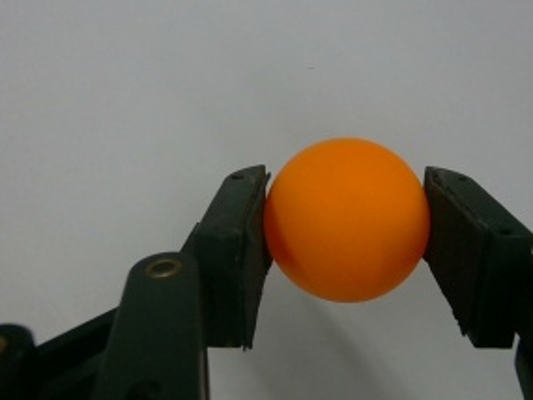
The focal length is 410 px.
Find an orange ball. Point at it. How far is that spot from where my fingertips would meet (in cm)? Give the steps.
Where the fingertips would meet: pixel (343, 199), depth ≈ 11.2 cm
Orange ball: pixel (346, 202), depth ≈ 7.5 cm
Ahead = object depth - fingertip depth = 7.5 - 11.2 = -3.7 cm
Right of the fingertips ≈ -0.2 cm
Down from the fingertips ≈ -0.1 cm
Distance = √(ahead² + right² + down²) = √((-3.7)² + (-0.2)² + (-0.1)²) = 3.7 cm
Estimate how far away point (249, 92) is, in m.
0.18
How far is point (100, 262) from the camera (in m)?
0.15
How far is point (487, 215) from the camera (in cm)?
7.1
